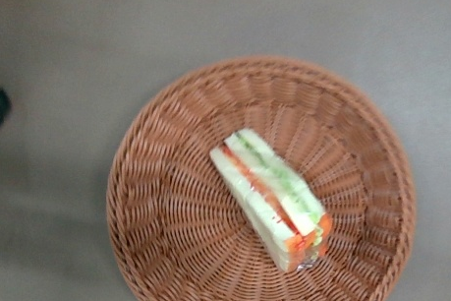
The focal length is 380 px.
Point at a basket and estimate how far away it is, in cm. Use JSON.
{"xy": [195, 264], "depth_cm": 41.0}
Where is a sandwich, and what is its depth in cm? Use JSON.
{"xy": [291, 221], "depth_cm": 28.9}
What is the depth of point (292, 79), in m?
0.348
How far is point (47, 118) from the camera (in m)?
0.398
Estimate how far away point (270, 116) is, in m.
0.385
